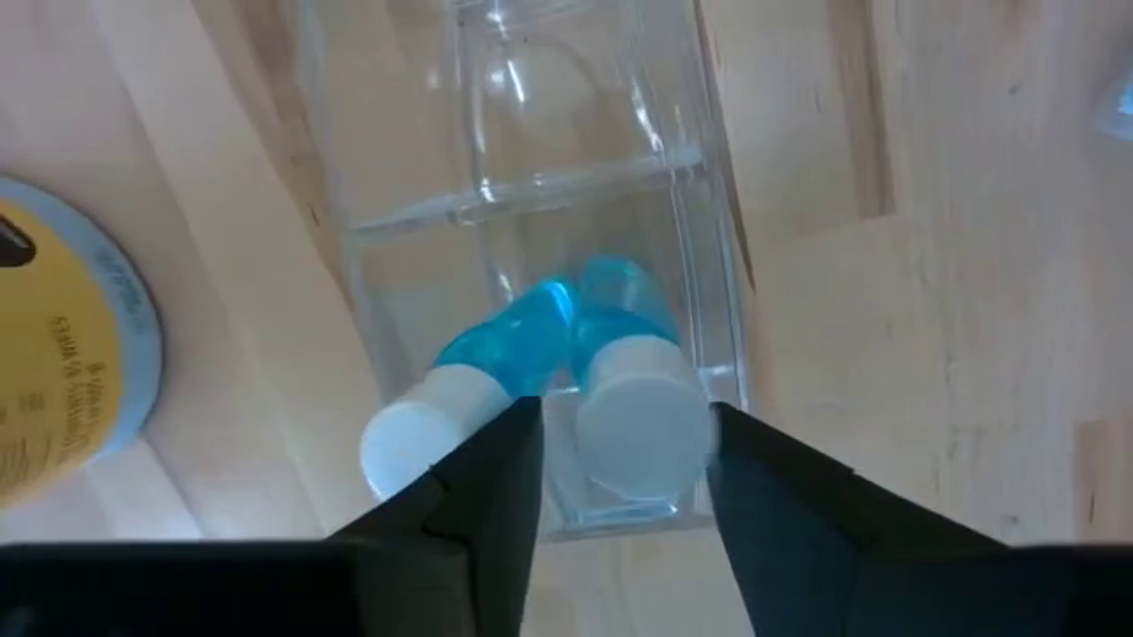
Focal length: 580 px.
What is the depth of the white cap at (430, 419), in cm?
9.8
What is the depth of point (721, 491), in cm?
9.4
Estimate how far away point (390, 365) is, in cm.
19.6
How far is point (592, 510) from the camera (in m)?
0.20
